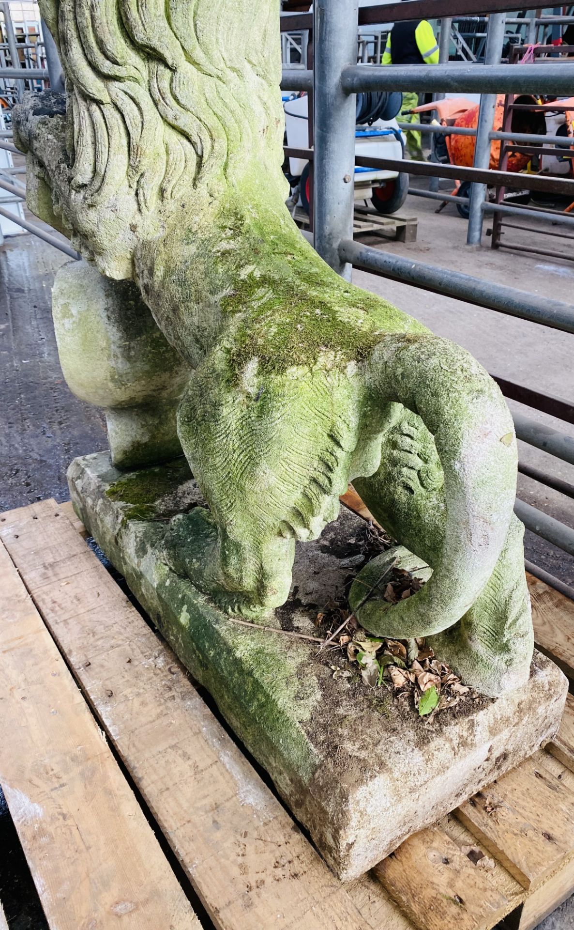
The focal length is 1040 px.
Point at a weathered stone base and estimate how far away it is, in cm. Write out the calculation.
Location: (298, 691)
Endpoints: (68, 475), (461, 799)
Size in pixels = √((461 − 68)² + (799 − 475)²) = 509 px
Actual size ≈ 65.4 cm
Depth = focal length × actual size / size in pixels = 1040 × 65.4 / 509 = 133.6 cm
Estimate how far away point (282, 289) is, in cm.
129.4
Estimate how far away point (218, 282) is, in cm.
133.4
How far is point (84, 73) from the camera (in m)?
1.361
